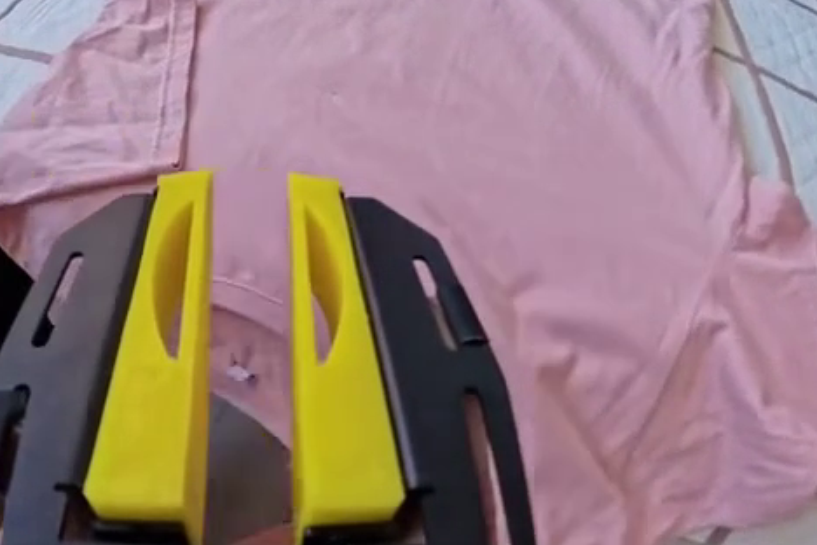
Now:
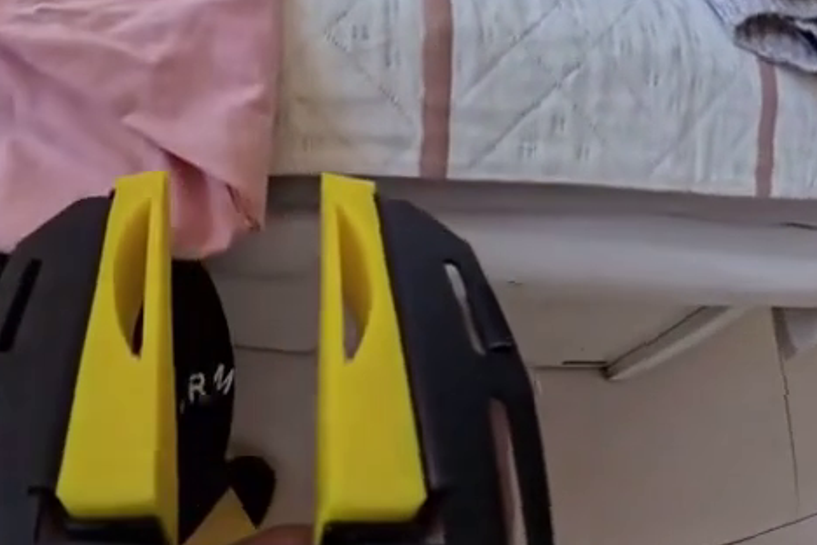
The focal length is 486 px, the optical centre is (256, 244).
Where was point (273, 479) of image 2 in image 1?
out of view
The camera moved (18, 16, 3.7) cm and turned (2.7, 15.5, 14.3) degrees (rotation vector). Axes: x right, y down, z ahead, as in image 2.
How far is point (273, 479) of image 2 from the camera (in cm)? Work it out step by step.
In image 1: out of view, so can't triangulate
Depth ≈ 65.7 cm
